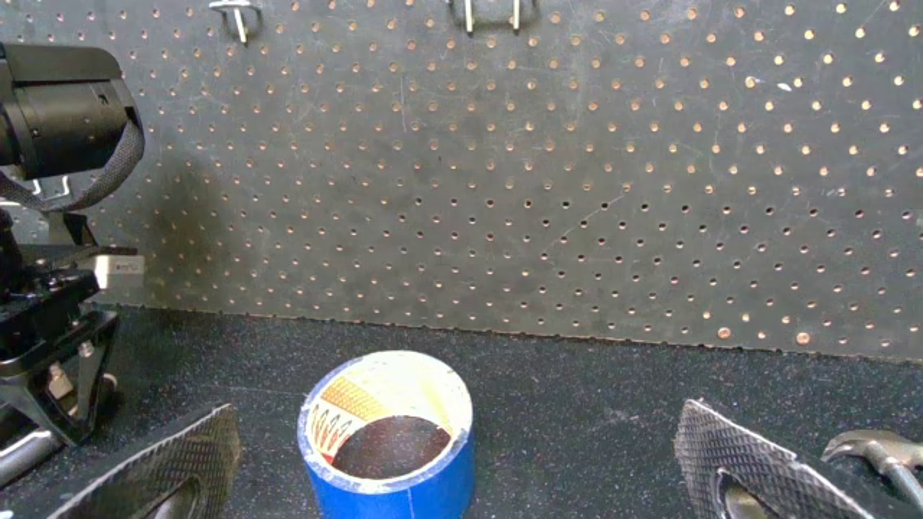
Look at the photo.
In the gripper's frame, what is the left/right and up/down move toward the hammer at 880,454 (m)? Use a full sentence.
To line the gripper up with the hammer at 880,454 in its own frame, it should move 0.21 m right and 0.12 m down.
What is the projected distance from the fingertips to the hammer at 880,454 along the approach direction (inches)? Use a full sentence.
Measured along the approach axis, the fingertips are short of the hammer at 880,454 by 4 in.
